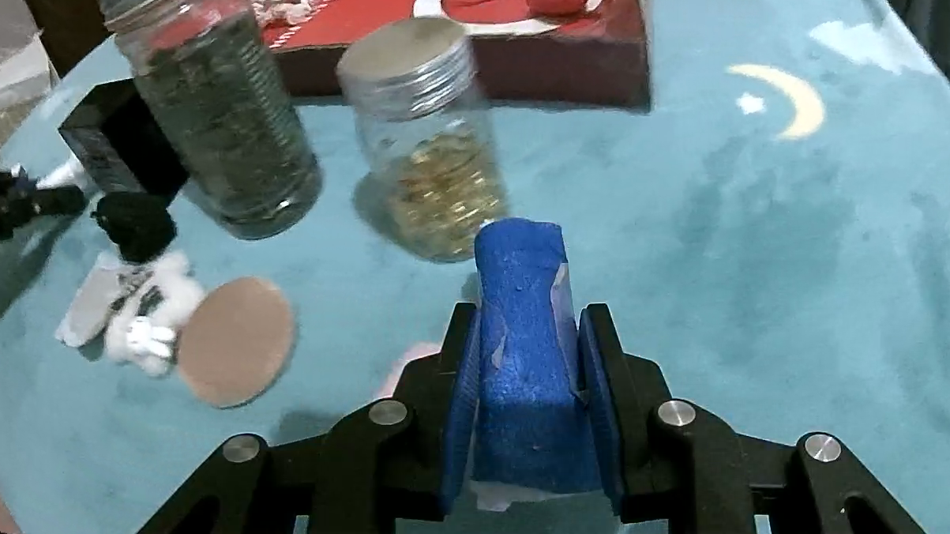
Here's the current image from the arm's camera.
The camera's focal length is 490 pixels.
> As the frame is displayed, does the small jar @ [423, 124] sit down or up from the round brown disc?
Up
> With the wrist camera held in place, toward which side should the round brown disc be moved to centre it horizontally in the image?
Right
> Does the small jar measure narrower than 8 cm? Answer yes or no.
Yes
